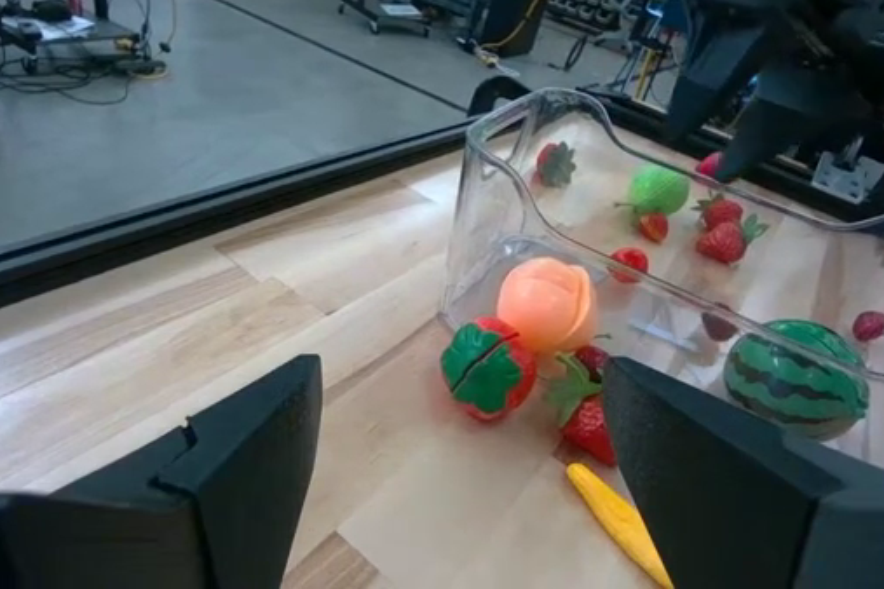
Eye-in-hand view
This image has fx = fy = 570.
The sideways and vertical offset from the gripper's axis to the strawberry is 8cm to the right and 10cm down.
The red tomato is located 16cm from the end effector's fingertips.
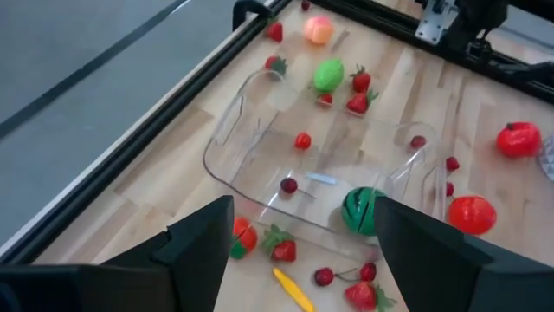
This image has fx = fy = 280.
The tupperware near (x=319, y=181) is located 30cm from the end effector's fingertips.
